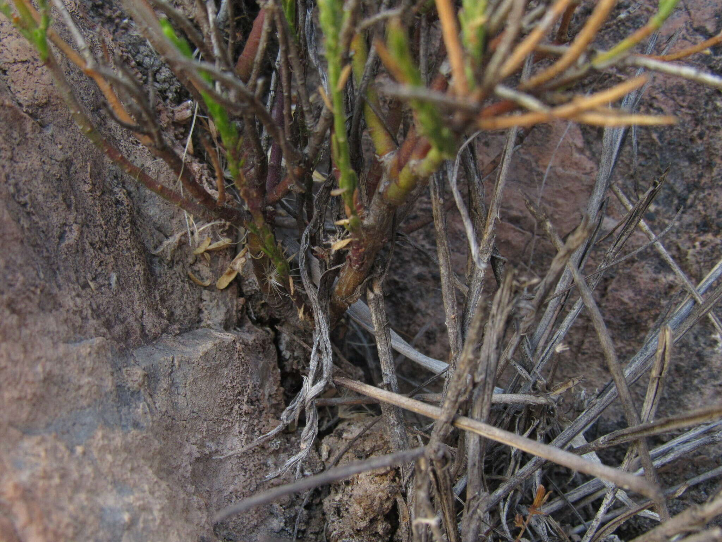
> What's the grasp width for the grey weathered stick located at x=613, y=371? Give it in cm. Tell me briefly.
It measures about 0.3 cm.
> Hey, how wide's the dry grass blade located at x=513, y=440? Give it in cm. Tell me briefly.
That'd be about 0.3 cm.
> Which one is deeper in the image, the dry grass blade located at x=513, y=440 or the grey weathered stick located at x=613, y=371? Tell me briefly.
The grey weathered stick, I'd say.
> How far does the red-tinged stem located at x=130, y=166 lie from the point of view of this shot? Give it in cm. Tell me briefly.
That's 16.6 cm.
